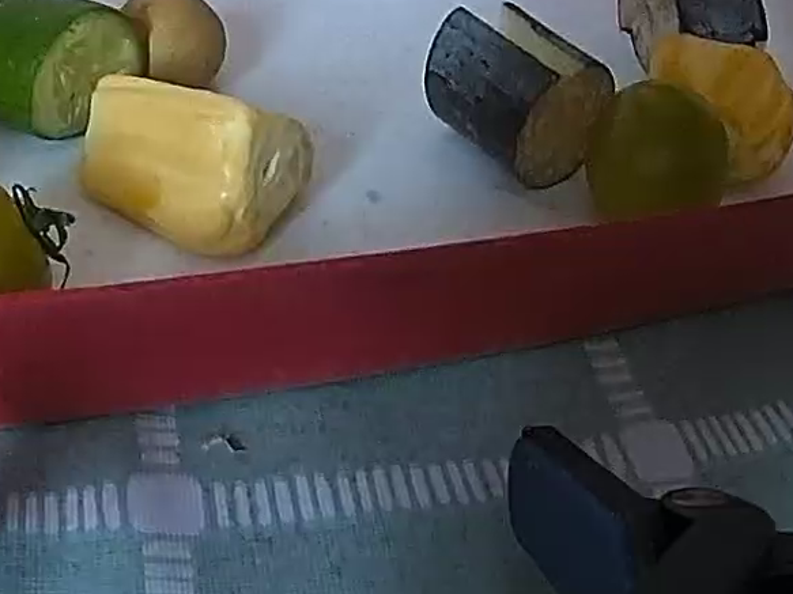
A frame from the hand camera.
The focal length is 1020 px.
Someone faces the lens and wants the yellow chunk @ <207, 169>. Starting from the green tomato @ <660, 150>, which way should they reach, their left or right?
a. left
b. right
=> b
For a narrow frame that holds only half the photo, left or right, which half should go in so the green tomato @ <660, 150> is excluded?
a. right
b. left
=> b
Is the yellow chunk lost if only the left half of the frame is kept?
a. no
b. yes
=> a
